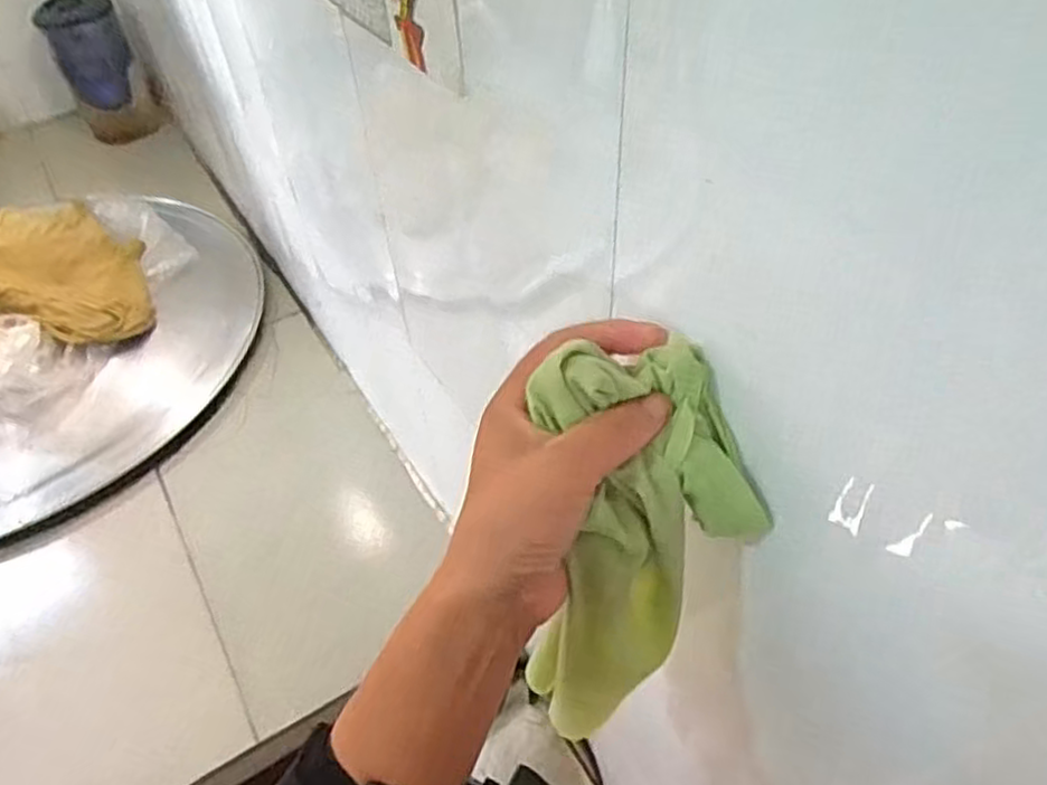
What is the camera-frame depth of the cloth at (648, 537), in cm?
36.1
